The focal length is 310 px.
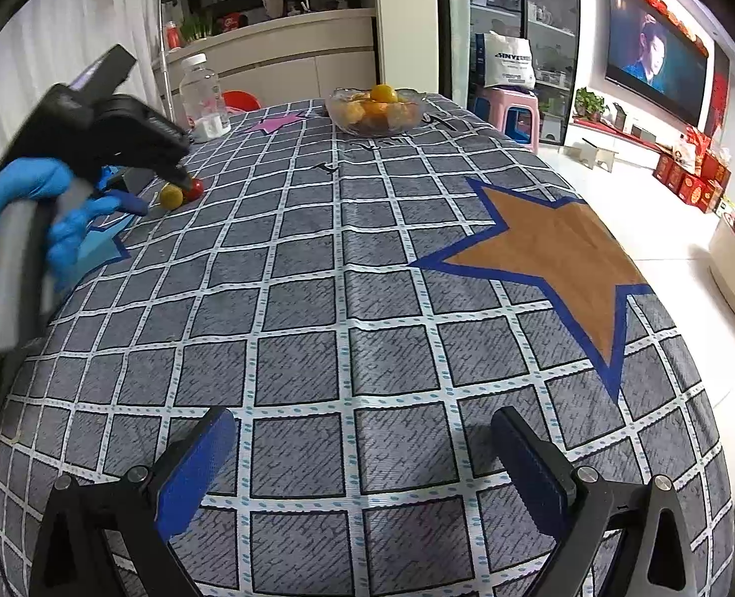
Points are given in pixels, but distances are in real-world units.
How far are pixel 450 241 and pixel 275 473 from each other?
15.8 centimetres

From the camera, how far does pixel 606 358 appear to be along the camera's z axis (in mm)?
119

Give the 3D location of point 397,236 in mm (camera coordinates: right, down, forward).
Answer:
(19, -39, 192)

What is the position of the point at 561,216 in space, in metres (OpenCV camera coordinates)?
(0.147, -0.065, 0.195)

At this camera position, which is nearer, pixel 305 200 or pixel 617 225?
pixel 305 200

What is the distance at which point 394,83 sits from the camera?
1196 millimetres

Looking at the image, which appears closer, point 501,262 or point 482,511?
point 482,511

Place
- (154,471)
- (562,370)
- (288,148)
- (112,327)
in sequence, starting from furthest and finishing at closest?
1. (288,148)
2. (112,327)
3. (562,370)
4. (154,471)

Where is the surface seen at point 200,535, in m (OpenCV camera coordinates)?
(-0.065, 0.090, 0.080)

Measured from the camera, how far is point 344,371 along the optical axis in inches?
5.07

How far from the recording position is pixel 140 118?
12.1 cm

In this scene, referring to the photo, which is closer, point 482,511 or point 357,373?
point 482,511

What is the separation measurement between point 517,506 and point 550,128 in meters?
2.401

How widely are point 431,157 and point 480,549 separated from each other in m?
0.302

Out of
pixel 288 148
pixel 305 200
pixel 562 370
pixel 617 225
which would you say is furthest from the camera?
pixel 617 225

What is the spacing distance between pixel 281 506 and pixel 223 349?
0.080m

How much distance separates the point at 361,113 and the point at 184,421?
34.3cm

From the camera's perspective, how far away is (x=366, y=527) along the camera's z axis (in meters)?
0.085

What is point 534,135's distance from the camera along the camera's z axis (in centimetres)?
138.8

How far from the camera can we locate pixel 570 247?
173mm

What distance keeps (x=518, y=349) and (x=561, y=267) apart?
72mm

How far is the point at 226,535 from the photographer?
81 mm

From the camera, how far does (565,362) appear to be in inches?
4.84
